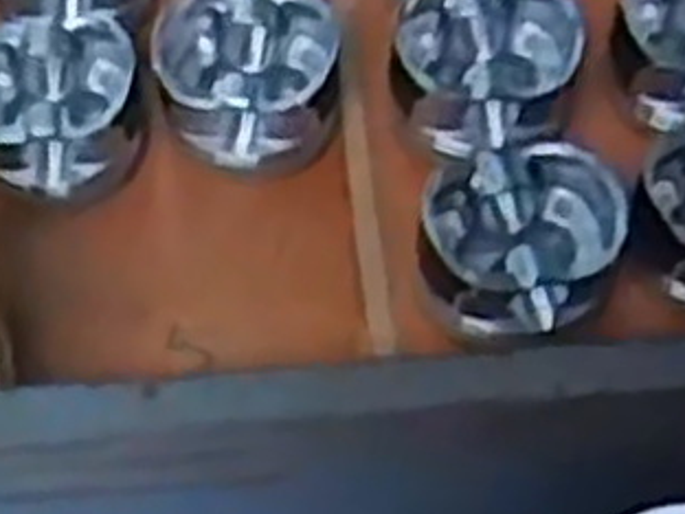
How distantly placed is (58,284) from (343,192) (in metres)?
0.138

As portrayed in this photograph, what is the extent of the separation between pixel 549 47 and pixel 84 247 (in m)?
0.238

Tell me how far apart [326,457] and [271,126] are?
284 millimetres

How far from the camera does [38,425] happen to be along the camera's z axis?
0.464 metres

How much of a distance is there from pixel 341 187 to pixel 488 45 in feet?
0.320

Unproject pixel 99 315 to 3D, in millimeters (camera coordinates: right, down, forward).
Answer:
(-109, 26, 723)

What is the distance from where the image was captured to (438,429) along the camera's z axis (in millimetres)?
477

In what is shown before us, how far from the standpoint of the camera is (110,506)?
19.78 inches

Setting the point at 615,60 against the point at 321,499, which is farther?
the point at 615,60

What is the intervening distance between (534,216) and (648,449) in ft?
0.804

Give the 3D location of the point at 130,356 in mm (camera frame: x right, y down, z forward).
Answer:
(-94, 44, 713)

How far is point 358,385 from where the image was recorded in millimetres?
468

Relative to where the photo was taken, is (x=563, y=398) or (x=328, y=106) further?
(x=328, y=106)

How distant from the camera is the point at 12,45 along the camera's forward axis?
75.1cm

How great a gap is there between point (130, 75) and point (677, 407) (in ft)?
1.213

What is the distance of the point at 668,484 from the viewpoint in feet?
1.672

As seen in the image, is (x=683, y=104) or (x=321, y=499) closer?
(x=321, y=499)

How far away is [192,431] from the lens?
46.9 cm

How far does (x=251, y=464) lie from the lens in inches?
19.02

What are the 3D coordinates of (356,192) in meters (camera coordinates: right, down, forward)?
(0.006, -0.030, 0.749)

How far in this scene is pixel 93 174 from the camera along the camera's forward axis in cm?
74.4
